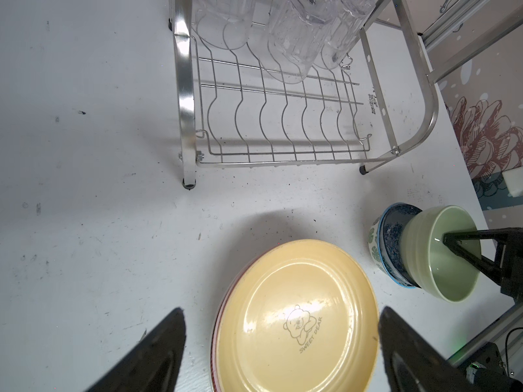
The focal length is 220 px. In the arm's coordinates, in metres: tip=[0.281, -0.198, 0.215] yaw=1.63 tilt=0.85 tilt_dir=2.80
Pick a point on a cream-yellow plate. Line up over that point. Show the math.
Cream-yellow plate: at (296, 336)
Where the gripper would land: (211, 284)
Gap right in the image ~ 0.100 m
Gap up in the image ~ -0.058 m
Image right, in the arm's axes = (cos(yaw), sin(yaw)) = (cos(1.63), sin(1.63)) = (-0.059, 0.998)
Image up, in the arm's axes = (-sin(yaw), cos(yaw)) = (-0.998, -0.059)
Move = gap right * image right + gap up * image up = 0.100 * (-0.059, 0.998) + (-0.058) * (-0.998, -0.059) = (0.052, 0.103) m
New position = tip + move = (0.281, -0.198) + (0.052, 0.103) = (0.333, -0.095) m
Distance to move = sqrt(0.052**2 + 0.103**2) = 0.115 m
Already lined up (within 0.02 m)? 0.115 >= 0.02, so no
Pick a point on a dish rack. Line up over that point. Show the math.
Dish rack: at (252, 120)
Where the gripper would land: (211, 284)
Gap right in the image ~ 0.045 m
Gap up in the image ~ 0.224 m
Image right, in the arm's axes = (cos(yaw), sin(yaw)) = (cos(1.63), sin(1.63)) = (-0.059, 0.998)
Image up, in the arm's axes = (-sin(yaw), cos(yaw)) = (-0.998, -0.059)
Move = gap right * image right + gap up * image up = 0.045 * (-0.059, 0.998) + 0.224 * (-0.998, -0.059) = (-0.226, 0.032) m
New position = tip + move = (0.281, -0.198) + (-0.226, 0.032) = (0.055, -0.166) m
Distance to move = sqrt((-0.226)**2 + 0.032**2) = 0.228 m
Already lined up (within 0.02 m)? 0.228 >= 0.02, so no
